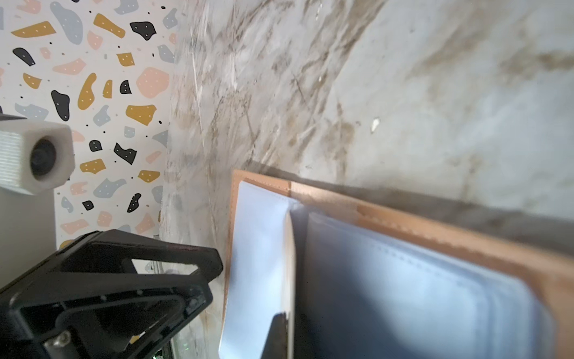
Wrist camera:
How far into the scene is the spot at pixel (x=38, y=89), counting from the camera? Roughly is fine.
Approx. 48 cm.

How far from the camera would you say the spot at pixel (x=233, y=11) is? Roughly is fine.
Approx. 21 cm.

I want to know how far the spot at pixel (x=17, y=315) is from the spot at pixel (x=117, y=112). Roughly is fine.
Approx. 50 cm.

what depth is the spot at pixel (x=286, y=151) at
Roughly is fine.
Approx. 13 cm.

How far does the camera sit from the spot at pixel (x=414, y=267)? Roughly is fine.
Approx. 7 cm.

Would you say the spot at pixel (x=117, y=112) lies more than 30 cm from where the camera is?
Yes.

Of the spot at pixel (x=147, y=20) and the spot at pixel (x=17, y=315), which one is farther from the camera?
The spot at pixel (x=147, y=20).

